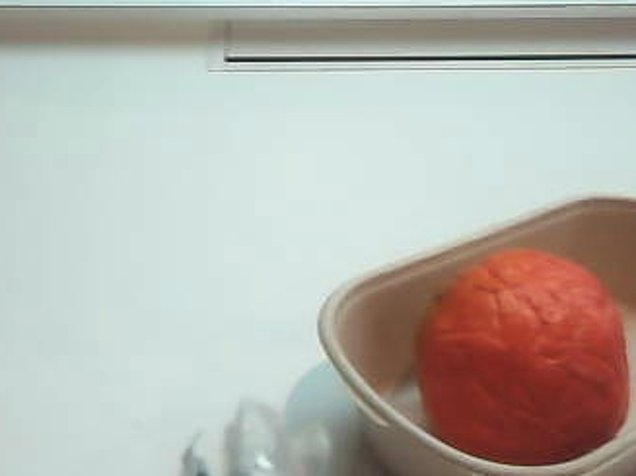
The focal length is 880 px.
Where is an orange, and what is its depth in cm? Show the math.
Position in the image: (522, 346)
Opposite edges: (417, 356), (625, 356)
Apparent size = 625 - 417 = 208 px
Real size ≈ 6.7 cm
Depth = focal length * real size / apparent size = 880 * 6.7 / 208 = 28.3 cm
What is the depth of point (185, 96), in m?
0.618
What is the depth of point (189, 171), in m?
0.517
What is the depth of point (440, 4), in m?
0.806
